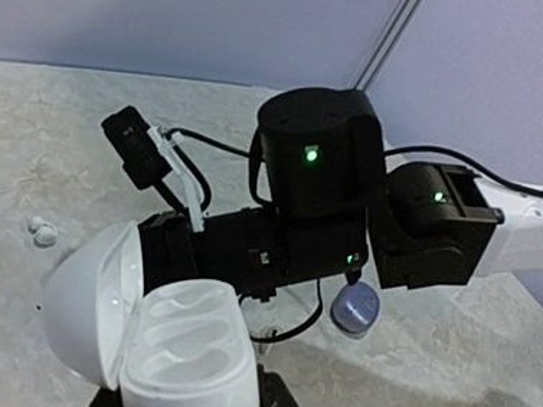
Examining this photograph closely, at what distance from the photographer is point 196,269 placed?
30.5cm

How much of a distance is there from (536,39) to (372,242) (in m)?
0.724

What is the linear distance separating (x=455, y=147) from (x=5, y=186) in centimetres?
82.2

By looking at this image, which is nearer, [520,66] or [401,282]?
[401,282]

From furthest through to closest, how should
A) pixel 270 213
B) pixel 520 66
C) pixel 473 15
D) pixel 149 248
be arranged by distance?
pixel 473 15 → pixel 520 66 → pixel 270 213 → pixel 149 248

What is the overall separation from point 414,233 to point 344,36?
2.346ft

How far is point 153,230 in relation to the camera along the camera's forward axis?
300 mm

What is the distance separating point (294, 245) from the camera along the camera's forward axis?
12.19 inches

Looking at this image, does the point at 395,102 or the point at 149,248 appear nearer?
the point at 149,248

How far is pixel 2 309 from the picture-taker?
309 millimetres

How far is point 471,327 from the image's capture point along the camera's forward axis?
0.613 meters

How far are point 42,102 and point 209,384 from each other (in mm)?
520

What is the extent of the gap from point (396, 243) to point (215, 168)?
32.9cm

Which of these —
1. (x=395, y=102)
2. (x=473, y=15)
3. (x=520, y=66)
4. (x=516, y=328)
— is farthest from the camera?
(x=395, y=102)

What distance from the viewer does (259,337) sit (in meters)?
0.424

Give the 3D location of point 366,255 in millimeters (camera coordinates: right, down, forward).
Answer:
(63, 34, 319)

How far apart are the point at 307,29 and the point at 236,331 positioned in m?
0.835

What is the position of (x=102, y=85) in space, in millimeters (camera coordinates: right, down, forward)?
(-218, -153, 598)

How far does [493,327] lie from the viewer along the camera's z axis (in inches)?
25.14

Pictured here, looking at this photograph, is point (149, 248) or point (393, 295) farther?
point (393, 295)

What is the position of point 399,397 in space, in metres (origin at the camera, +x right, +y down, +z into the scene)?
(0.130, 0.192, 0.452)

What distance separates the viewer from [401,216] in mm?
307

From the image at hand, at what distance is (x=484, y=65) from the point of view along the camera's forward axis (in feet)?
2.879
